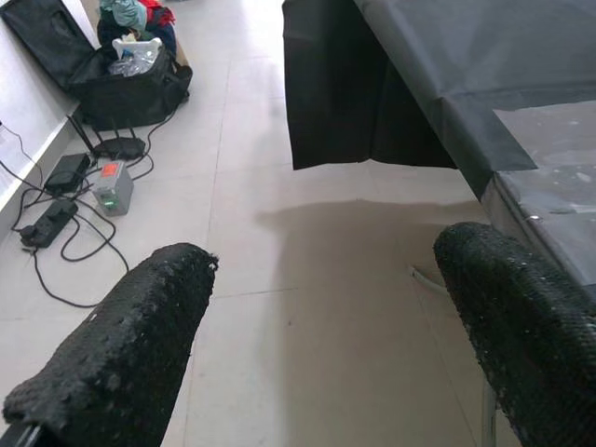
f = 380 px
How far back is pixel (116, 263) relative to pixel (575, 212), as seen by the camera, in mm?
Roughly 961 millimeters.
Guess how far the floor @ (307, 306) is from the lens. Answer in mm.
Roughly 956 millimeters.
Pixel (206, 360): more than 500 millimeters from the lens or not? (Y/N)
Y.
Which is nearer to the camera, would you say: pixel (132, 386) or pixel (193, 236)?
Pixel (132, 386).
Measure how far the floor @ (307, 306) and pixel (206, 360) are from each other. Answer in mm.
Roughly 270 millimeters.
